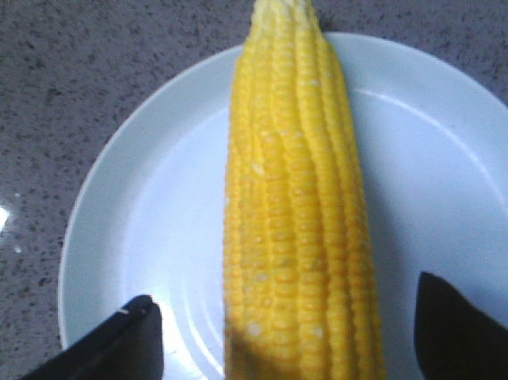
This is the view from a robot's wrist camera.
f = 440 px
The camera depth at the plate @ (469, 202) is seventeen centimetres.
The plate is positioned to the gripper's right.
